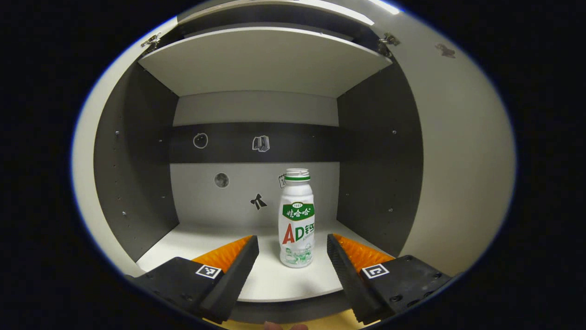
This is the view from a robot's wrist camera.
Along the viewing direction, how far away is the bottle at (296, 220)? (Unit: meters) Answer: Somewhere near 0.209 meters.
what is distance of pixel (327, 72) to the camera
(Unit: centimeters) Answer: Depth: 27.6 centimeters.
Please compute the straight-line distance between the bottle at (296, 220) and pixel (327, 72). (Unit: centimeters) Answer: approx 35.3 centimeters
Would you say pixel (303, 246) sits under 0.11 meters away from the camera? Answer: No
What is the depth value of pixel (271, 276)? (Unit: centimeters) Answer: That's 18.8 centimeters.
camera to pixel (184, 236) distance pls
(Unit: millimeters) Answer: 276 millimeters.
